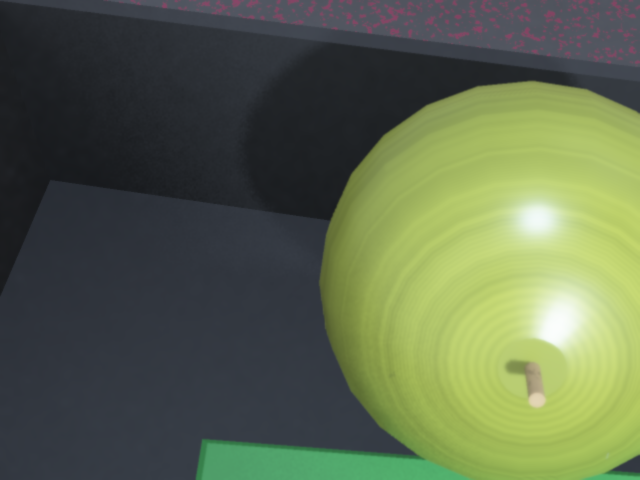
Range to the spot at (170,465), in m? Reply in plain English.
Answer: About 0.269 m.
Range to the spot at (75,72), in m? Reply in plain English.
Answer: 0.282 m.
What's the depth of the spot at (401,242) in this frame, in m? Reply in plain English.
Answer: Depth: 0.176 m.
Between the spot at (401,242) and the spot at (170,112), what's the distance, in m? Reply in plain English.
Answer: I get 0.130 m.
Which sits further from the lens, the spot at (378,204) or the spot at (55,347)? Reply in plain English.
Answer: My answer is the spot at (55,347).
